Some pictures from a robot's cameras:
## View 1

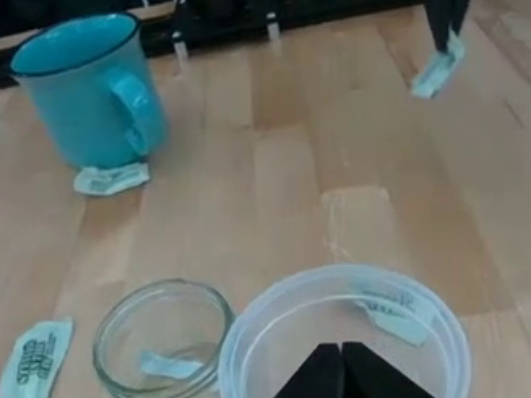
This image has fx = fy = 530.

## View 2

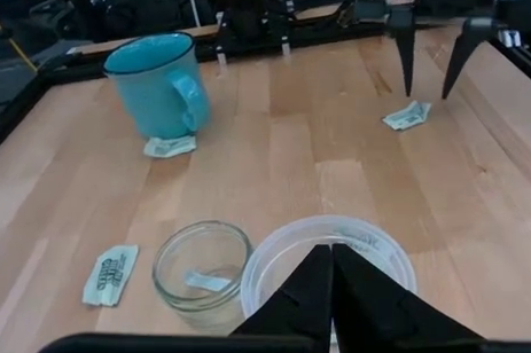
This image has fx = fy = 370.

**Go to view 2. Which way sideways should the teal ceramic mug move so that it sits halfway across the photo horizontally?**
Right

